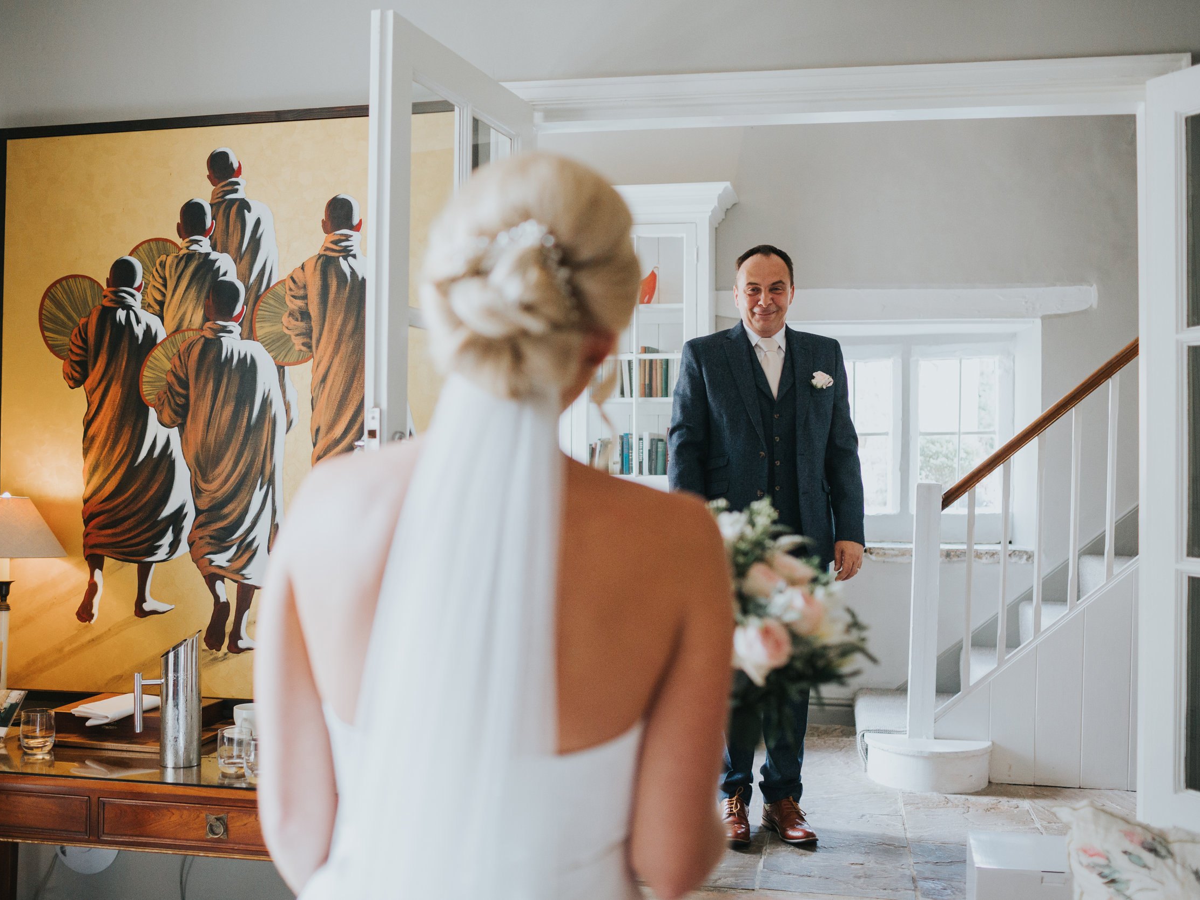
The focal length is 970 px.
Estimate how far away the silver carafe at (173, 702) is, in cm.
237.9
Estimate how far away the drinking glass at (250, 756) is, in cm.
234.0
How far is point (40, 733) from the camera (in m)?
2.469
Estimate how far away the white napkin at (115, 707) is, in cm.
262.3
